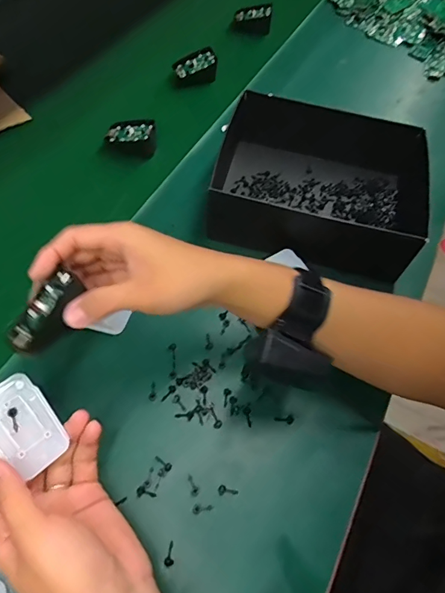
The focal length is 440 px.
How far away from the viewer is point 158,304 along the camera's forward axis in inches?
13.29

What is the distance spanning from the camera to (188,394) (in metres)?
0.44

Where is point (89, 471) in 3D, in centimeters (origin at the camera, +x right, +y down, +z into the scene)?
(-10.3, 13.4, 36.1)

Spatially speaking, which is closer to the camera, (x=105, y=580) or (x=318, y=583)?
(x=105, y=580)

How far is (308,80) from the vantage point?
2.268ft

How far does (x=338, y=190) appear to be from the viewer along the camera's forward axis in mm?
573

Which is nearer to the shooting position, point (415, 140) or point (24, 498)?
point (24, 498)

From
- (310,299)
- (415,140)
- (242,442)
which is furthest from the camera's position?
(415,140)

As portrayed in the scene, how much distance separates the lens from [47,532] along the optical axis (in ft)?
0.96

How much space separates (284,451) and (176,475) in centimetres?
10.0

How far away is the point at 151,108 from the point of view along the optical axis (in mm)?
1298

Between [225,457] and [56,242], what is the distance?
24.1 cm

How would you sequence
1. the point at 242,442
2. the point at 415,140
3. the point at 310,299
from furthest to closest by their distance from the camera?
the point at 415,140 > the point at 242,442 > the point at 310,299

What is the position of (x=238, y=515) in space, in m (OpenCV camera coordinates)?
(0.013, 0.185, 0.400)

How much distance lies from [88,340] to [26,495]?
169 millimetres

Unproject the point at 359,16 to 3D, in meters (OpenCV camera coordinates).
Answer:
(0.270, -0.551, 0.822)

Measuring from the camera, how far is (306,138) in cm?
59.3

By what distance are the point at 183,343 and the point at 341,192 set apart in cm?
29.0

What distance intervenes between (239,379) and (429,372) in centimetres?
17.1

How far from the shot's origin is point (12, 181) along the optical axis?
2.176ft

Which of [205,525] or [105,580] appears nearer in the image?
[105,580]

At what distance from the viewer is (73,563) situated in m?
0.29

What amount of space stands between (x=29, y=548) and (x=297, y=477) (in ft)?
0.74
